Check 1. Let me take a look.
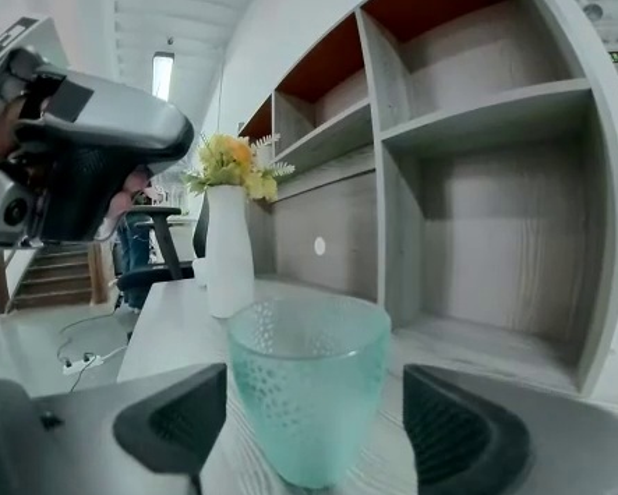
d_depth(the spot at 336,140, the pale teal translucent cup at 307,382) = 334 mm
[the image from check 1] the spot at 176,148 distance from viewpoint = 98 mm
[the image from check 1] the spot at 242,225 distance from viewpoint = 375 mm
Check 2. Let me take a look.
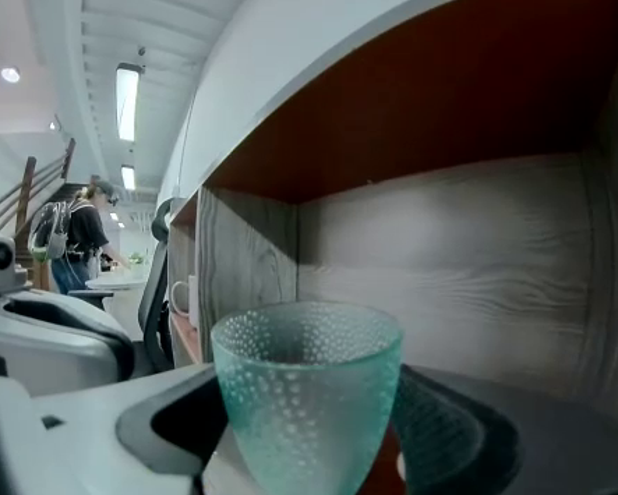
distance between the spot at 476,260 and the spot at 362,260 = 106 mm
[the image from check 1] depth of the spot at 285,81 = 466 mm
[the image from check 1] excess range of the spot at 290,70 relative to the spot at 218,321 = 97 mm
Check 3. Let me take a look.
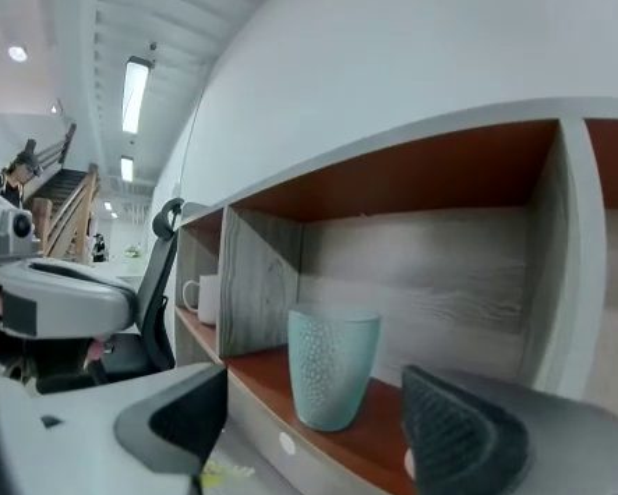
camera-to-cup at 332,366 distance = 131 mm
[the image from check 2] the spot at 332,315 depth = 122 mm
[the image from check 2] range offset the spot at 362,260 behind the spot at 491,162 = 87 mm
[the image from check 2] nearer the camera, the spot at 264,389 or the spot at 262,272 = the spot at 264,389
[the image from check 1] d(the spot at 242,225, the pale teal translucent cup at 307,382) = 348 mm
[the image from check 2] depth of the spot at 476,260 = 134 mm
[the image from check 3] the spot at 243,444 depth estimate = 390 mm
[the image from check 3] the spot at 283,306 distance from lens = 317 mm
